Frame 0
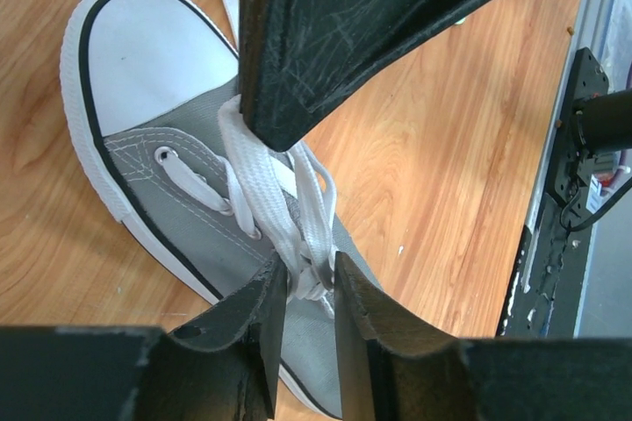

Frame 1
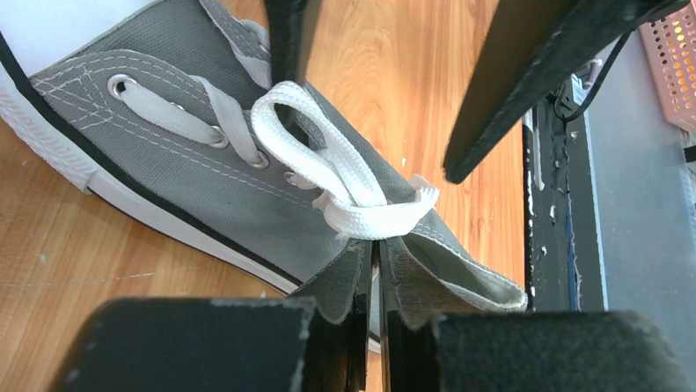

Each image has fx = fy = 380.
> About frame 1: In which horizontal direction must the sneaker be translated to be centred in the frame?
right
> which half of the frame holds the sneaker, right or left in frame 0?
left
